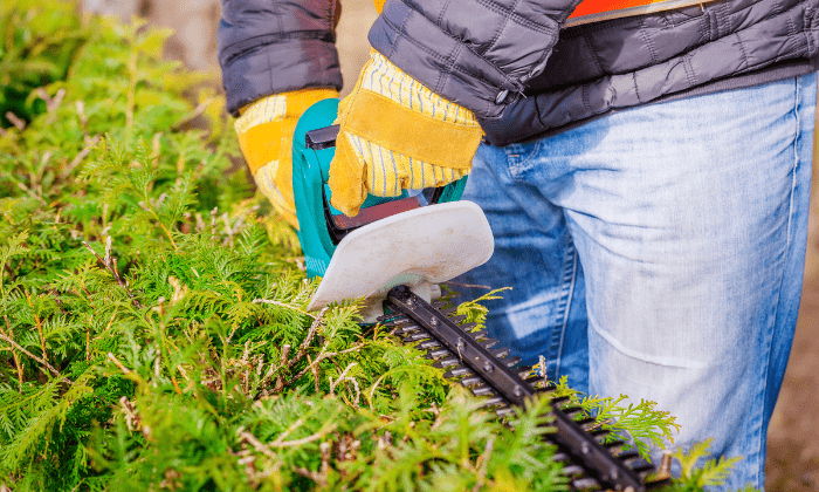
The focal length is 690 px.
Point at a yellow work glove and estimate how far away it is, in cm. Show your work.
Position in the image: (397, 137)
Opposite edges: (330, 165), (468, 110)
Span in pixels = sqrt((468 - 330)**2 + (165 - 110)**2) = 149 px
True span ~ 13.8 cm
Distance = focal length * true span / span in pixels = 690 * 13.8 / 149 = 63.9 cm
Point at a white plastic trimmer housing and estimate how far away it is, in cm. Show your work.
Position in the image: (406, 255)
Opposite edges: (310, 300), (488, 223)
Span in pixels = sqrt((488 - 310)**2 + (300 - 223)**2) = 194 px
True span ~ 17.4 cm
Distance = focal length * true span / span in pixels = 690 * 17.4 / 194 = 61.9 cm
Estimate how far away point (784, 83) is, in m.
0.691
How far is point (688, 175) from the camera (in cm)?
68.7
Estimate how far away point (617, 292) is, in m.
0.755
